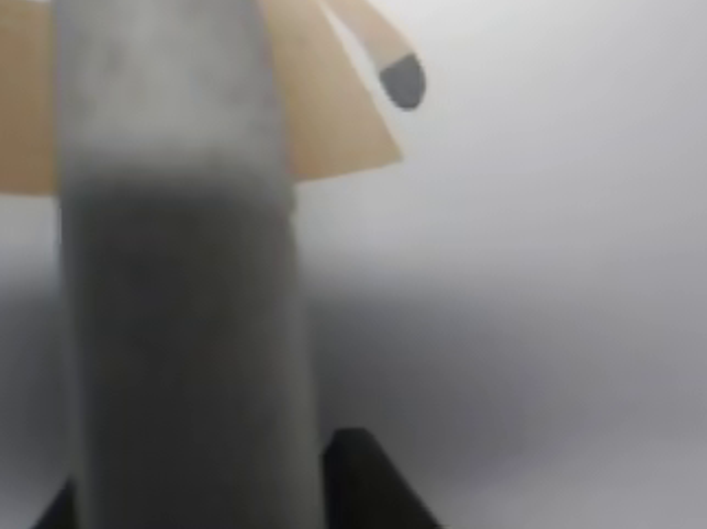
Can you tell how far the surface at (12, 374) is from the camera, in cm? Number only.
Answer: 13.0
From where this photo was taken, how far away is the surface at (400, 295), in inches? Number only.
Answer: 5.0
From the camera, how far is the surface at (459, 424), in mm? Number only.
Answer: 130
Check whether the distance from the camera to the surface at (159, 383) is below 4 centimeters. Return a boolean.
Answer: false
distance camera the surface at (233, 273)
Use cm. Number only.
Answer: 8.4
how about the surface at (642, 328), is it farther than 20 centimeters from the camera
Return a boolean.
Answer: false
